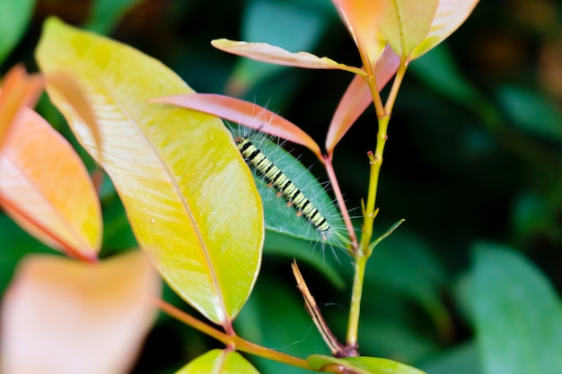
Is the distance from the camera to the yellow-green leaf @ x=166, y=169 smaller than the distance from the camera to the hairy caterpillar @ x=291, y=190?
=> Yes.
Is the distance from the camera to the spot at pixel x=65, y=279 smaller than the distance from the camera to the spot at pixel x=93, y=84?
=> Yes.
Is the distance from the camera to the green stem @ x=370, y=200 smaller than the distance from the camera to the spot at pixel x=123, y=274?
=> No.
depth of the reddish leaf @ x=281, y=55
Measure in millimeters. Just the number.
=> 193
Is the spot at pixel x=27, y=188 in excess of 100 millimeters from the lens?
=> Yes.
